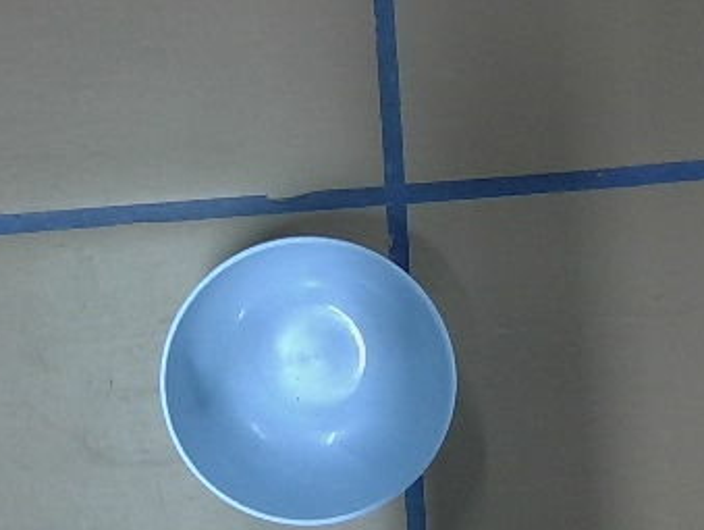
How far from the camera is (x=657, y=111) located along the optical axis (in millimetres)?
480

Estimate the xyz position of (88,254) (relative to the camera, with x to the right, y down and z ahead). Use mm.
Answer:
(-133, -5, 491)

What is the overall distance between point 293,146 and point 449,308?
11.4 centimetres

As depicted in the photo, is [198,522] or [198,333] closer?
[198,333]

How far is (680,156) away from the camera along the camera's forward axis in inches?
19.03

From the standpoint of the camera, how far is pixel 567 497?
0.514 meters

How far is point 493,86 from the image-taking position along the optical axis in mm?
478

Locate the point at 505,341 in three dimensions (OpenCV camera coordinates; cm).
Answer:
(7.9, 4.0, 50.1)

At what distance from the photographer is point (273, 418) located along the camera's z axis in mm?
498

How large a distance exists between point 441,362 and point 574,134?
0.131m

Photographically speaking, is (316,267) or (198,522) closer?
(316,267)

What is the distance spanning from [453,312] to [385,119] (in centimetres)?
10.4

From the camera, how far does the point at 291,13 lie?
1.546ft

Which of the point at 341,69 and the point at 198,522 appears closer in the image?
the point at 341,69

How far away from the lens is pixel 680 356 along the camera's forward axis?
50.0cm

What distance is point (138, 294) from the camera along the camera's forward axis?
19.49 inches

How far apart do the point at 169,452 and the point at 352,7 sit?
0.246 m

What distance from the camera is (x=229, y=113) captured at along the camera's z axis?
480mm

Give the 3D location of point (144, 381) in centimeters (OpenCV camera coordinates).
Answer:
(-10.7, 6.0, 50.3)

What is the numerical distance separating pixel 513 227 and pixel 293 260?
0.368 ft

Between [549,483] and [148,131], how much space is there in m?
0.275
